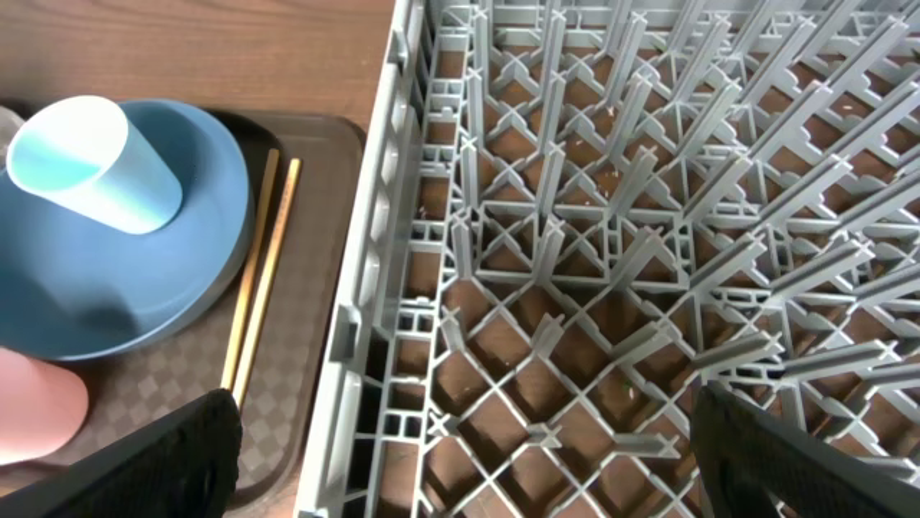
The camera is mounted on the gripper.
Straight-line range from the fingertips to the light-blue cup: 37.2 centimetres.
